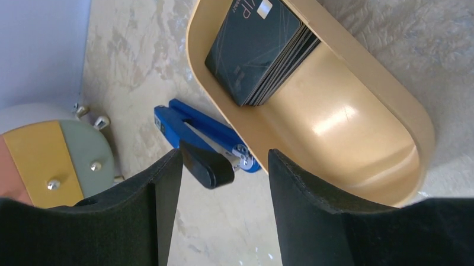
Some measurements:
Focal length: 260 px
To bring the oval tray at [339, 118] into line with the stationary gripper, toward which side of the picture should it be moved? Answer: left
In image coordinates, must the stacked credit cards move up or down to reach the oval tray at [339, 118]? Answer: down
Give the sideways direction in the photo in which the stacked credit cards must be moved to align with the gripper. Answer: left
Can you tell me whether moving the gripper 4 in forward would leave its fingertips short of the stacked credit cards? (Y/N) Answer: N
